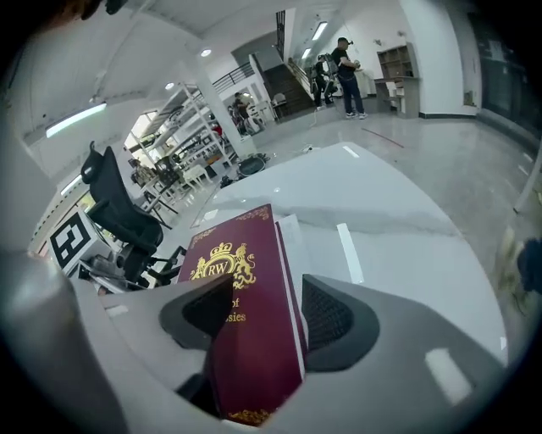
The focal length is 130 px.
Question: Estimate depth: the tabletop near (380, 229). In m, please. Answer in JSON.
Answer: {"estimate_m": 0.14}

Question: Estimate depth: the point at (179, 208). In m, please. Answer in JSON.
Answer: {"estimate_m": 2.15}

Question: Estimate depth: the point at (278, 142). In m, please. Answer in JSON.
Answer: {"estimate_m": 2.33}

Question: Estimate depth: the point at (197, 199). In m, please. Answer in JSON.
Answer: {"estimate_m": 2.01}

